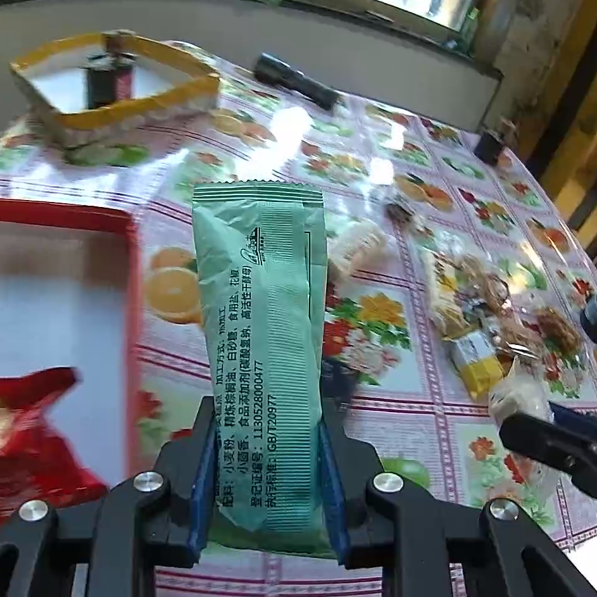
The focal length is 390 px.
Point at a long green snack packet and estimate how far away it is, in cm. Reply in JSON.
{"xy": [265, 322], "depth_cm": 11.1}
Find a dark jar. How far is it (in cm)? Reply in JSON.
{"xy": [107, 75], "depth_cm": 31.5}
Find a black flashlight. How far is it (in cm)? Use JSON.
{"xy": [297, 78], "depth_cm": 54.0}
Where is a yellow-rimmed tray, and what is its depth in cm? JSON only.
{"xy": [145, 104], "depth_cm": 30.8}
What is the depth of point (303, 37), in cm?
101.3
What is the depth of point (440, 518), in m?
0.063
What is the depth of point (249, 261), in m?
0.114
